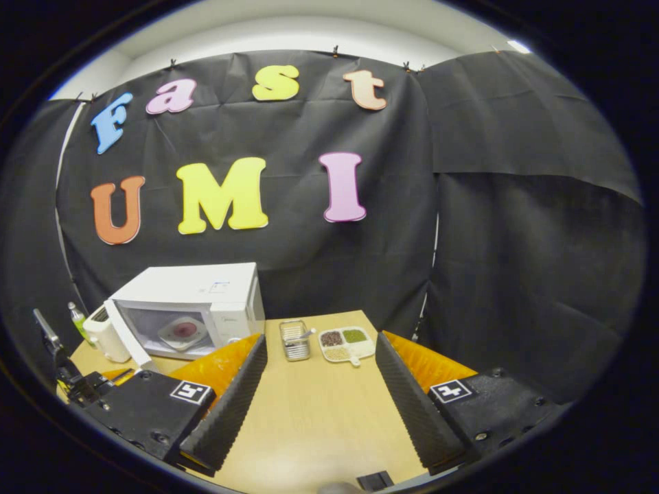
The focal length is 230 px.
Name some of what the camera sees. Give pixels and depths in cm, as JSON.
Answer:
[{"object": "microwave", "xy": [191, 302], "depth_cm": 42.1}]

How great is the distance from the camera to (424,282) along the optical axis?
103.6 cm

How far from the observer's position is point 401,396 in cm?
8.3

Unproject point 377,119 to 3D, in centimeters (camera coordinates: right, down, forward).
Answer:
(21.7, -62.0, 78.0)

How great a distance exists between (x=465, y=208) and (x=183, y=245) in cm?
117.6

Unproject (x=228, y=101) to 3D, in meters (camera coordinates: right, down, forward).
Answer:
(-0.391, -0.689, 0.636)

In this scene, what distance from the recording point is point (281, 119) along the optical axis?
72.1 cm

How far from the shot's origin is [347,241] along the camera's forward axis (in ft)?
2.932

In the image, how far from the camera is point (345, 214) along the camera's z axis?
0.861 meters

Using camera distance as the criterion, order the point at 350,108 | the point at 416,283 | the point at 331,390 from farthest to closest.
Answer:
the point at 416,283
the point at 350,108
the point at 331,390

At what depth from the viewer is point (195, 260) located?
0.785 metres

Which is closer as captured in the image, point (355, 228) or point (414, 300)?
point (355, 228)

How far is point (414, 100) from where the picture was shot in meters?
0.780

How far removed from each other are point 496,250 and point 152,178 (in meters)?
1.379

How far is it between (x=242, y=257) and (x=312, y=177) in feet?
1.491

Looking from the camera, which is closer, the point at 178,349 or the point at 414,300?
the point at 178,349

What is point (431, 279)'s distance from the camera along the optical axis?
3.353ft

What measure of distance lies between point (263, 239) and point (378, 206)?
1.620 ft
